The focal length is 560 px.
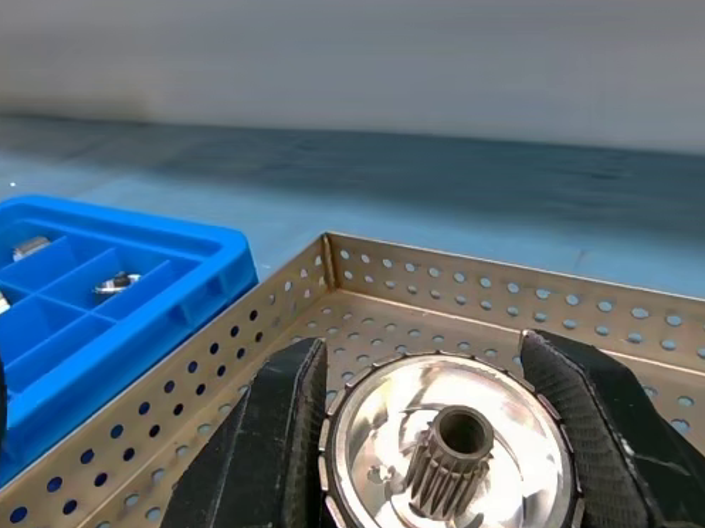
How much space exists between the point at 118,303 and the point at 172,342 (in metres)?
0.07

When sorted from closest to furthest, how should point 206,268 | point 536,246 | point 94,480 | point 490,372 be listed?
point 490,372
point 94,480
point 206,268
point 536,246

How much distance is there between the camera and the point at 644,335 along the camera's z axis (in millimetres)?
256

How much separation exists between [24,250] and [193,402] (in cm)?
20.0

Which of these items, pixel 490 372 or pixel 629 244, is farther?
pixel 629 244

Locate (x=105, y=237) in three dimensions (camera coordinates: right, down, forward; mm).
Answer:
(-160, -17, 363)

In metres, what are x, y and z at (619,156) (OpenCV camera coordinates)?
(0.214, -0.086, 0.450)

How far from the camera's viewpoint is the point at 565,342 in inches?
3.56

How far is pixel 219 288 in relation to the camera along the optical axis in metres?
0.28

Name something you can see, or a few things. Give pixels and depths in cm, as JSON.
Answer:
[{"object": "roller", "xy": [451, 486], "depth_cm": 6.9}]

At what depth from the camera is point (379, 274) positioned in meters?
0.33

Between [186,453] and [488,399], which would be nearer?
[488,399]

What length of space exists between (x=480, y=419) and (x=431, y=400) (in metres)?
0.01

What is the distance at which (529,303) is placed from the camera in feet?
0.92

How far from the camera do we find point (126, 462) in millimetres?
235

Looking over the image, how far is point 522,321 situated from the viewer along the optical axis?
0.934ft

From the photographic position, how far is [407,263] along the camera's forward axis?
314 mm

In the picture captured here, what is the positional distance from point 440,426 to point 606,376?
2.5 cm
